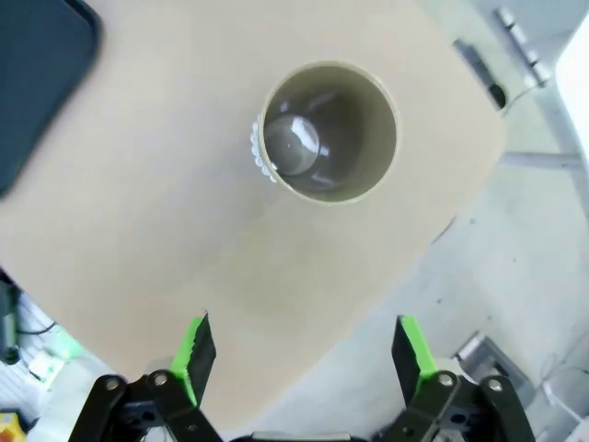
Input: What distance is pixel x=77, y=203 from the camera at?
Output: 0.311 meters
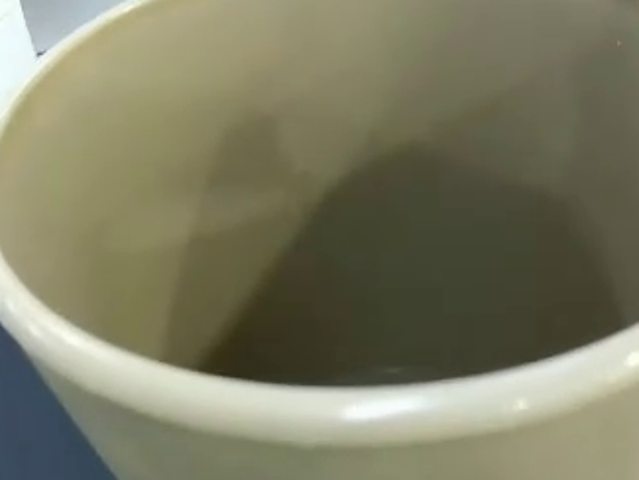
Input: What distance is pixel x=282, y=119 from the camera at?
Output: 0.111 meters
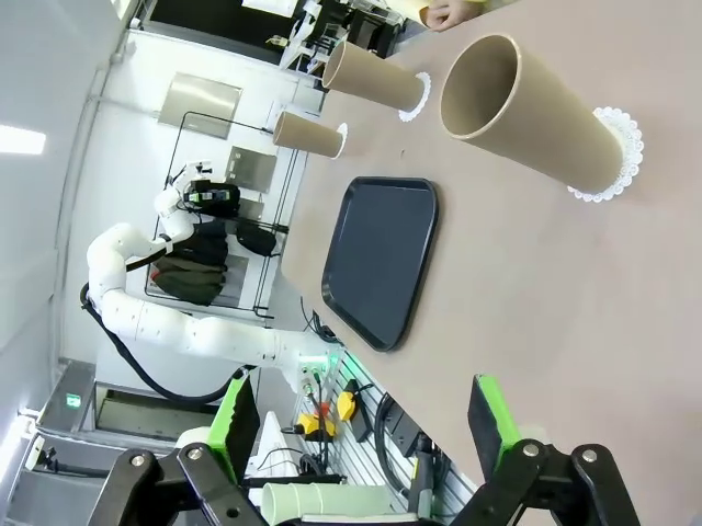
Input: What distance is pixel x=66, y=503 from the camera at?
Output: 2.181 meters
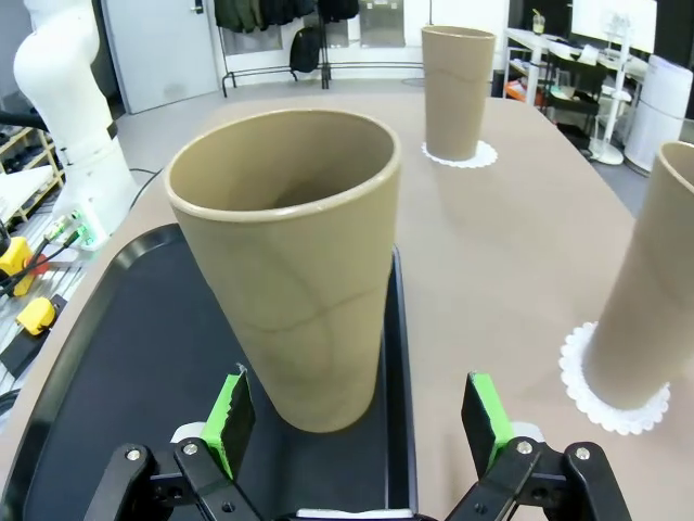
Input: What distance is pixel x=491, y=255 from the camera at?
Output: 0.329 meters
